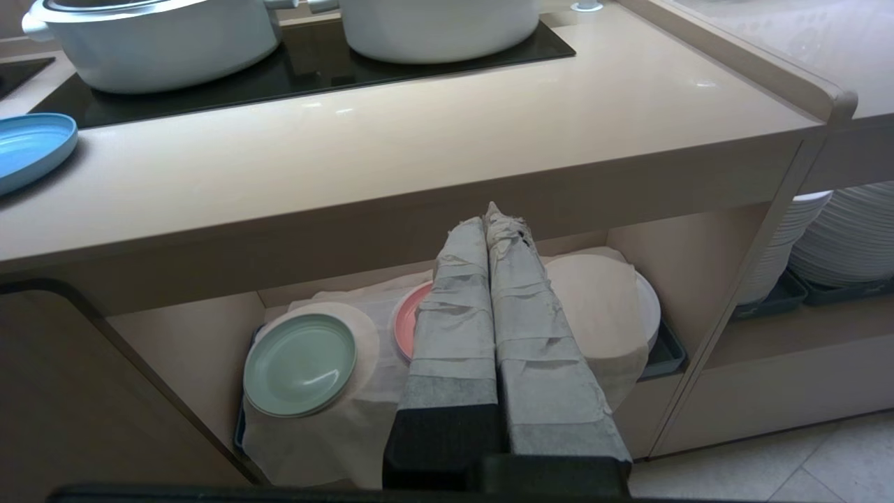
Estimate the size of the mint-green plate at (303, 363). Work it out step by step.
Real size ≈ 18.9 cm
Edge pixels: (247, 396), (352, 336)
Size in the image = sqrt((352 - 247)^2 + (396 - 336)^2) = 121 px
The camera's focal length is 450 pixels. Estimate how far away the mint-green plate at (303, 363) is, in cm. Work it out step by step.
Depth = focal length * real size / size in the image = 450 * 18.9 / 121 = 70.3 cm
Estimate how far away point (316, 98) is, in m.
0.588
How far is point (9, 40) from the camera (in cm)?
84.6
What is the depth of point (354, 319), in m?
0.826
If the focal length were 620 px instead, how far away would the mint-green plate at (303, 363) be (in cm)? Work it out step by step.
Depth = focal length * real size / size in the image = 620 * 18.9 / 121 = 96.8 cm
